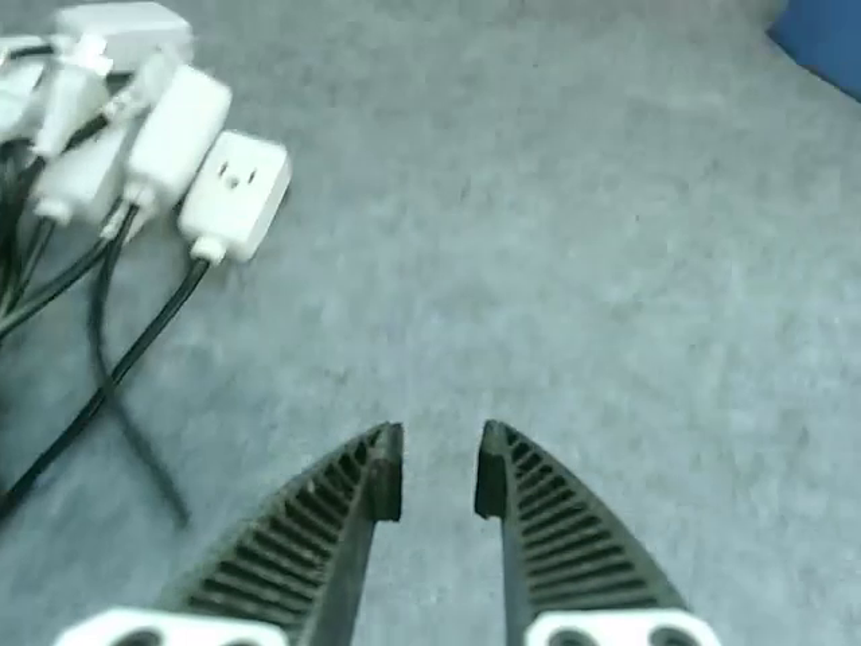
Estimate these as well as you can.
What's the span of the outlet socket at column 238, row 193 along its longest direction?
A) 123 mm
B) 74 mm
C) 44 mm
C
